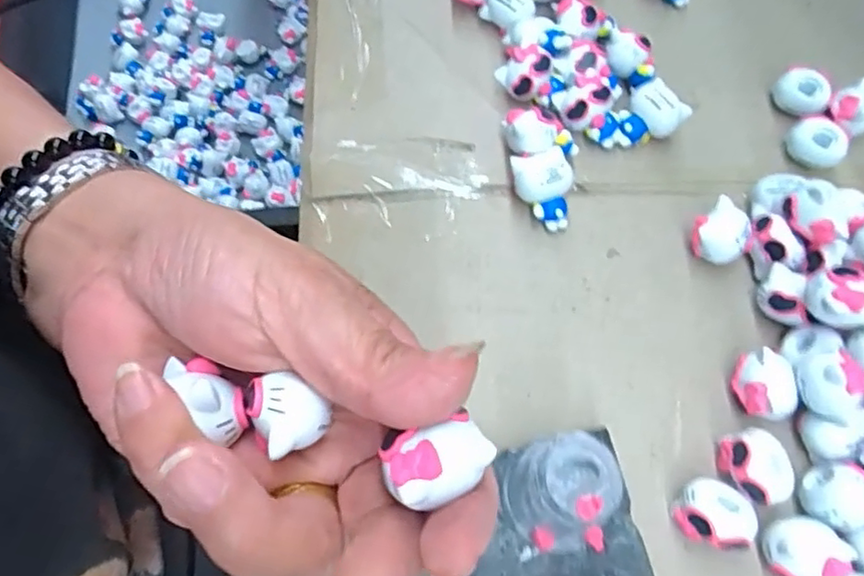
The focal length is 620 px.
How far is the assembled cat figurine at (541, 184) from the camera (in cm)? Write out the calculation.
Endpoints: (555, 146), (555, 232)
True size ≈ 3.9 cm
Size in pixels = 232 − 146 = 86 px
Distance = focal length × true size ÷ size in pixels = 620 × 3.9 ÷ 86 = 28.1 cm
